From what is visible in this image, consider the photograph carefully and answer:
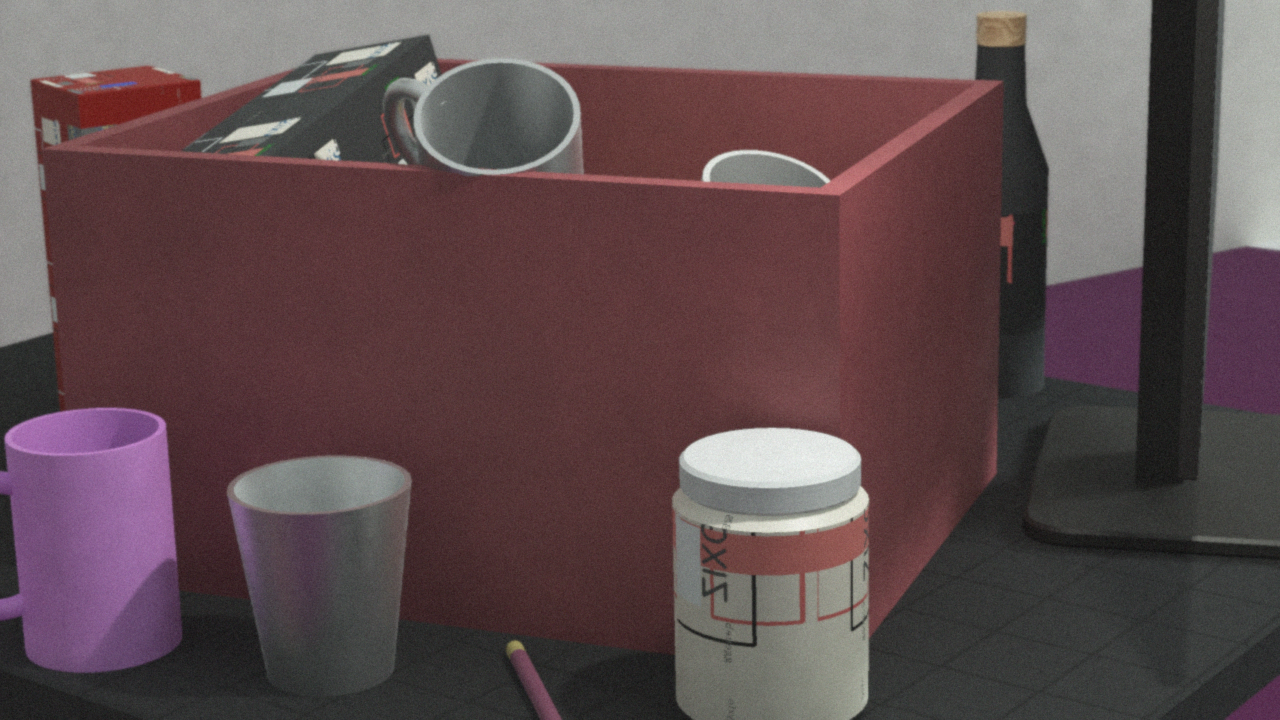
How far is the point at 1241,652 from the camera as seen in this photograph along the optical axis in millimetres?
1120

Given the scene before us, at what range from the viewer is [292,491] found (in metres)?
1.129

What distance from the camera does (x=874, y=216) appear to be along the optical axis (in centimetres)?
109.4

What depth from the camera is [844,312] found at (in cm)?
106.2

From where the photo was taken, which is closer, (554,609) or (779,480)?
(779,480)

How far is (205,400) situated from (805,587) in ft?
1.104

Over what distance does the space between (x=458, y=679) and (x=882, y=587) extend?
0.206 m

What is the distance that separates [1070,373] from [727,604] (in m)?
3.855

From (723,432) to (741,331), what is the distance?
4.8 centimetres

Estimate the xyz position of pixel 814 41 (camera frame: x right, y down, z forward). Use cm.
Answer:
(35.3, -64.3, 496.5)

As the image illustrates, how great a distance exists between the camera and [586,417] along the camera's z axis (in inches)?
43.82

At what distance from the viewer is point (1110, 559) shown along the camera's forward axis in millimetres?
1235

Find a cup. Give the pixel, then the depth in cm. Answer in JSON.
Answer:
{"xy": [324, 568], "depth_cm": 106.7}

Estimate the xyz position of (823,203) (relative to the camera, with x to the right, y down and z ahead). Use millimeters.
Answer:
(78, -67, 1044)

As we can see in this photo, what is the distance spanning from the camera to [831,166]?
1344mm

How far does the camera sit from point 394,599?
1.099m

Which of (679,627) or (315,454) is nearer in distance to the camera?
(679,627)

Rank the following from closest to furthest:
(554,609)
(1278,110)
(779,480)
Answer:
1. (779,480)
2. (554,609)
3. (1278,110)
